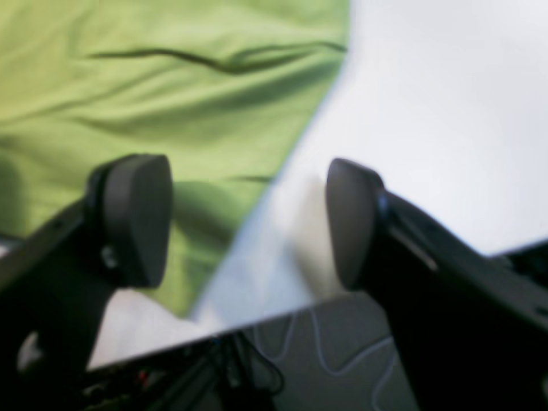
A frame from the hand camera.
The surface at (64, 281): more than 0.1 m from the lens or not?
no
Guess how far the sleeve cloth at (109, 84) is from the lens. [m]
~0.140 m
What depth would a depth sensor at the camera report for the surface at (180, 182) (m)?
~0.131 m
Work out how far the sleeve cloth at (109, 84) is from the surface at (446, 34). [m]
~0.154 m
What's the camera's distance to the surface at (507, 167) (m)?
~0.133 m
